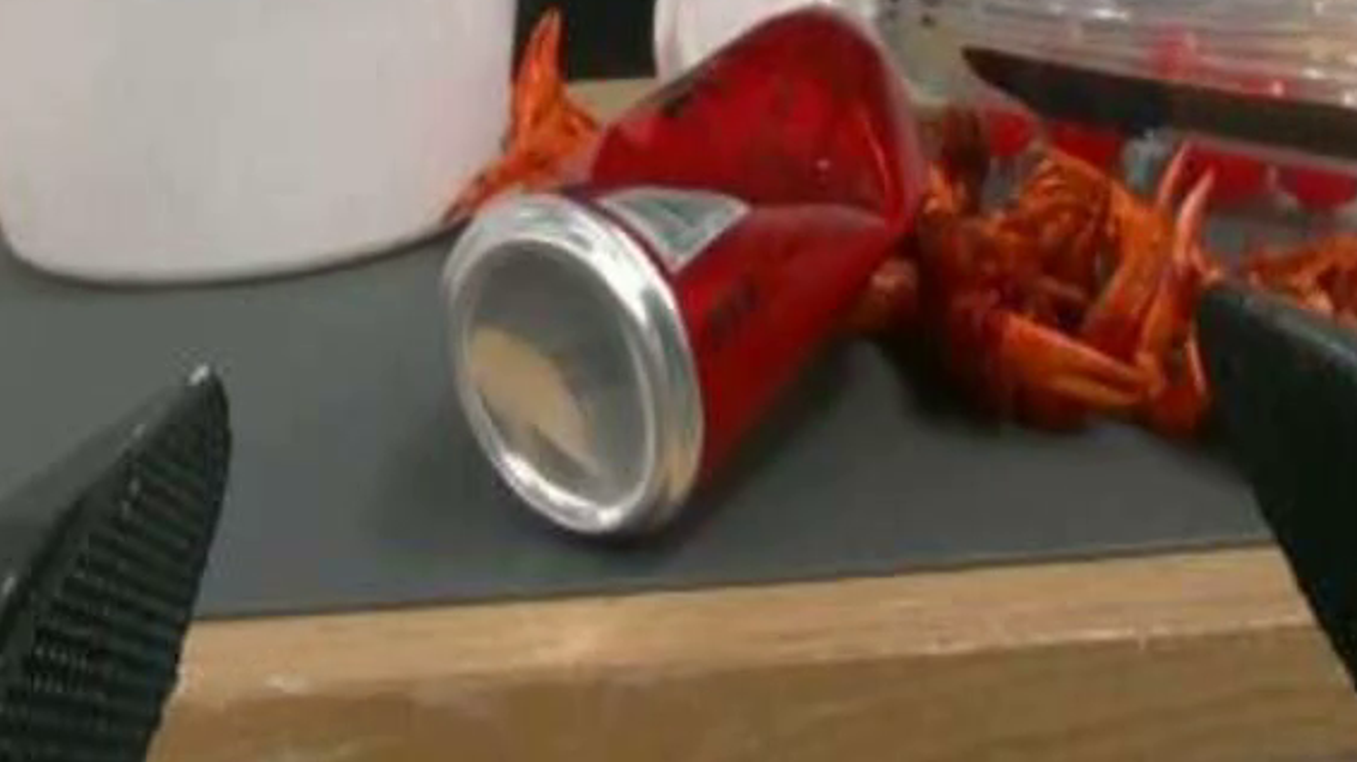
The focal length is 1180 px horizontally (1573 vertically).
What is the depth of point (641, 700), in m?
0.196
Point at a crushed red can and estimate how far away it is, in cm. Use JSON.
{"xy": [634, 307], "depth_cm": 20.2}
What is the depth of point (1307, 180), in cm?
31.2
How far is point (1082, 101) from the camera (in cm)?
34.9
